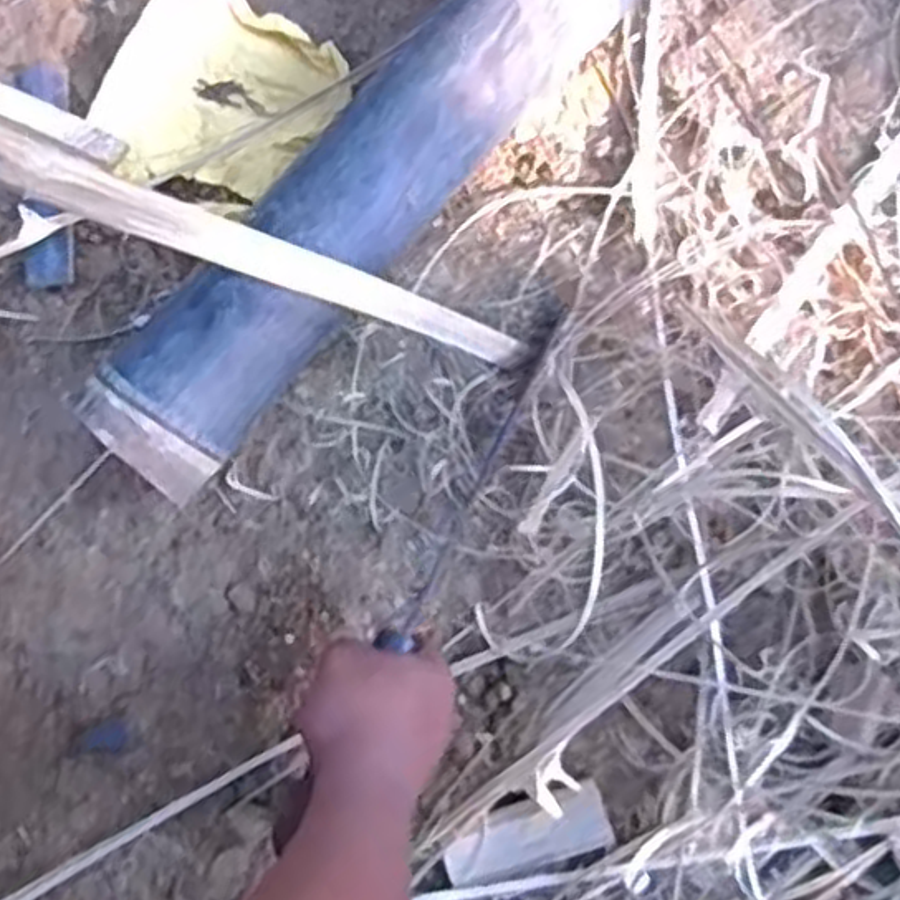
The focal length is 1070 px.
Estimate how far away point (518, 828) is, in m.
0.634
